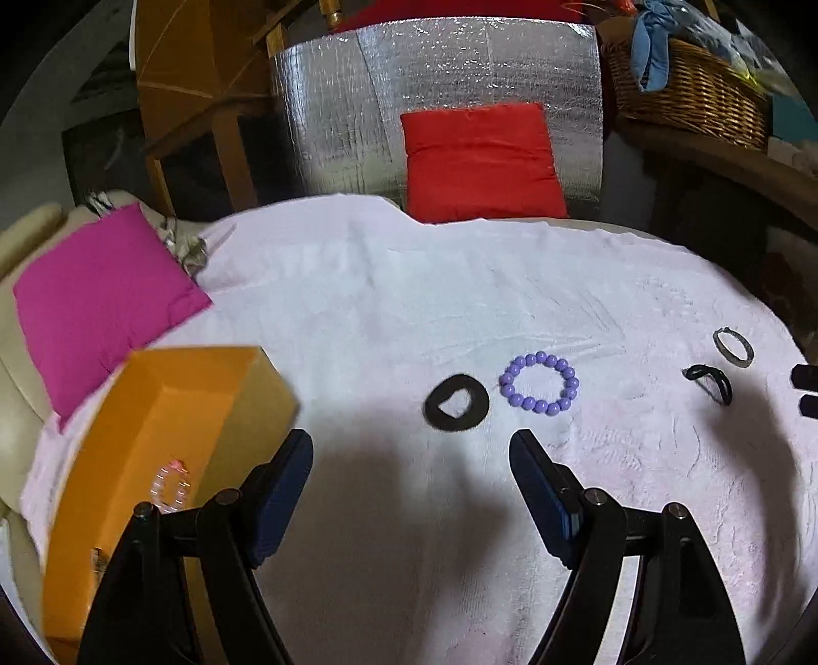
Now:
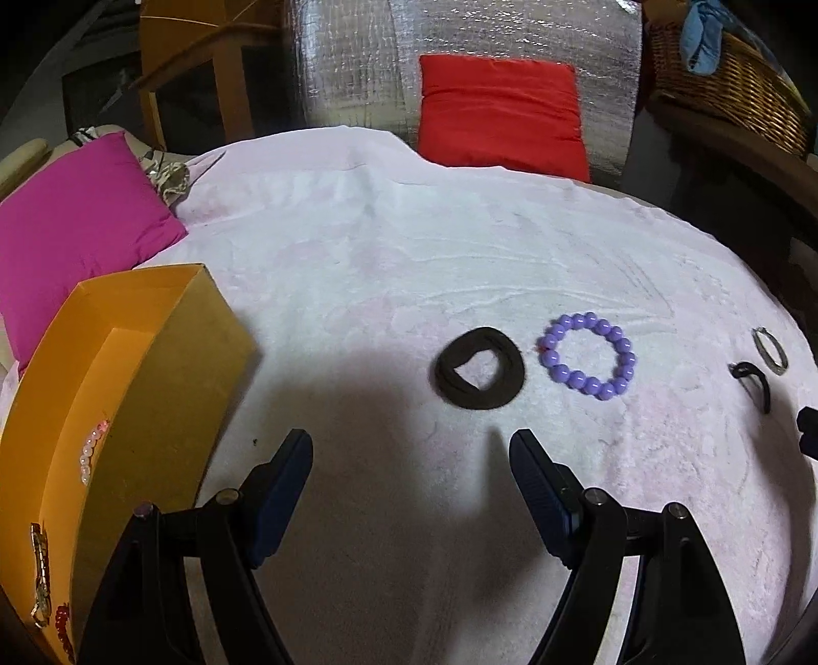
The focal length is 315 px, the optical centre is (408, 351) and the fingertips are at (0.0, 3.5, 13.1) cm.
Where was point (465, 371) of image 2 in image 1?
[447, 406]
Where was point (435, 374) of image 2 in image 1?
[425, 410]
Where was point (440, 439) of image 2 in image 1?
[429, 456]
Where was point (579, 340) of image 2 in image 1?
[532, 374]
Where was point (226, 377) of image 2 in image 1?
[280, 425]
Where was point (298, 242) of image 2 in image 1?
[315, 313]
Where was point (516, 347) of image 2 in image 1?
[482, 385]
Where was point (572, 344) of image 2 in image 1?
[526, 377]
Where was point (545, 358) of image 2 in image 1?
[504, 391]
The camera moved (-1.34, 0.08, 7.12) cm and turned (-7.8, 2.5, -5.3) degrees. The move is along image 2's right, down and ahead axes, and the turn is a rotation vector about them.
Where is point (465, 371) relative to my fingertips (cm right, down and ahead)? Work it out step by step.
Same point in image 1: (447, 406)
Lens distortion: small
Without the rotation = (447, 406) rotated by (7.8, -2.5, 5.3) degrees = (429, 365)
Shift in x = 429 - 465 = -36 px
Pixels from centre = 429 - 408 = 21 px
Depth = (focal length × move right - pixels from centre × move ahead) / shift = (315 × (-1.34) - 21 × 7.12) / (-36) = (-422.1 - 149.52) / (-36) = -571.62 / (-36) = 15.9 cm
Right of the camera = (x - centre x) × depth / focal length = (465 - 408) × 15.9 / 315 = 2.9 cm
Down from the camera = (y - centre y) × depth / focal length = (371 - 351) × 15.9 / 315 = 1.0 cm
Offset = (right, down, depth) - fingertips = (2.9, 1.0, 15.9) - (0.0, 3.5, 13.1) = (2.9, -2.5, 2.8) cm
Is that point where the fingertips would close? no
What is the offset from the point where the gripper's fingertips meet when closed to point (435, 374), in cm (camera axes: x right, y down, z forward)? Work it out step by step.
Same point in image 1: (425, 410)
Lens distortion: small
Without the rotation = (425, 410) rotated by (7.8, -2.5, 5.3) degrees = (408, 367)
Shift in x = 408 - 435 = -27 px
Pixels from centre = 408 - 408 = 0 px
Depth = (focal length × move right - pixels from centre × move ahead) / shift = (315 × (-1.34) - 0 × 7.12) / (-27) = (-422.1 - 0) / (-27) = -422.1 / (-27) = 15.6 cm
Right of the camera = (x - centre x) × depth / focal length = (435 - 408) × 15.6 / 315 = 1.3 cm
Down from the camera = (y - centre y) × depth / focal length = (374 - 351) × 15.6 / 315 = 1.1 cm
Offset = (right, down, depth) - fingertips = (1.3, 1.1, 15.6) - (0.0, 3.5, 13.1) = (1.3, -2.4, 2.5) cm
Is that point where the fingertips would close? no
